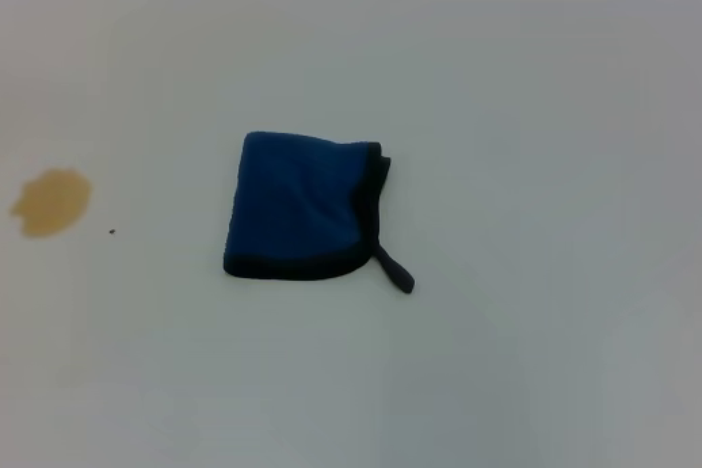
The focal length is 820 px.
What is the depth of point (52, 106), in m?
0.655
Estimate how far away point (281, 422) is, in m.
0.508
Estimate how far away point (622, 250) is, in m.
0.577
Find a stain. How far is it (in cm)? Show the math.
Position in the image: (52, 204)
Opposite edges: (21, 220), (89, 180)
Span in pixels = sqrt((89 - 21)^2 + (220 - 180)^2) = 79 px
Physical span: about 5.6 cm
Depth = focal length * physical span / span in pixels = 820 * 5.6 / 79 = 58.1 cm
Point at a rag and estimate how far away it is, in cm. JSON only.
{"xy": [300, 205], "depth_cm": 58.6}
